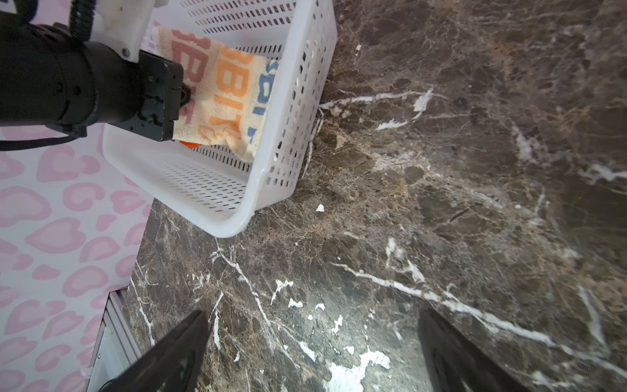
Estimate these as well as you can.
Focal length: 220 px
quick check: the white basket at column 237, row 217 or the table at column 441, row 170 closer to cam?

the white basket

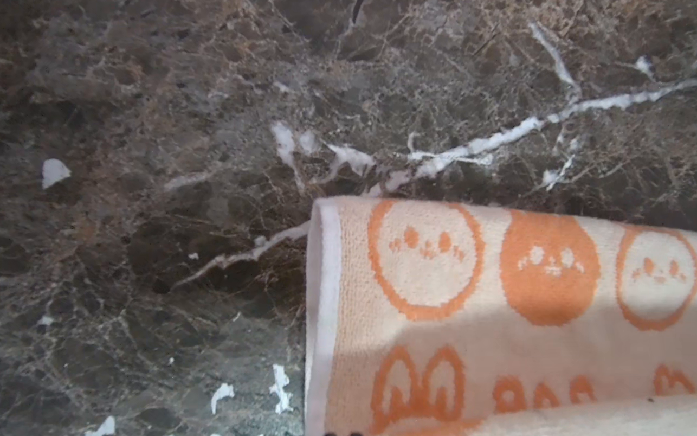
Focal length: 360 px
quick check: the point at column 163, row 417 or the point at column 509, row 133 closer to cam?

the point at column 163, row 417

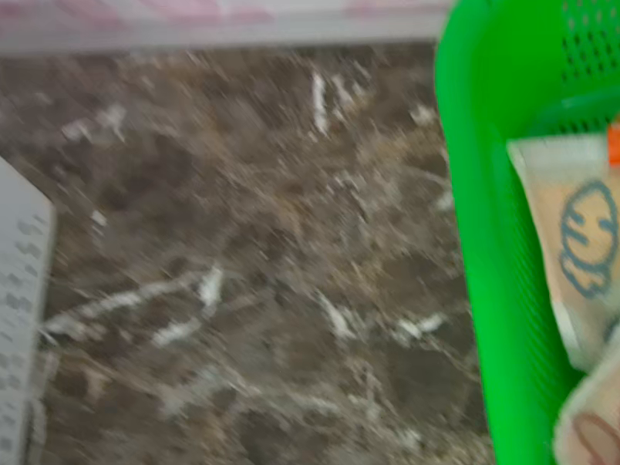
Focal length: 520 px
quick check: the point at column 254, row 160 or the point at column 432, row 323 closer to cam?

the point at column 432, row 323

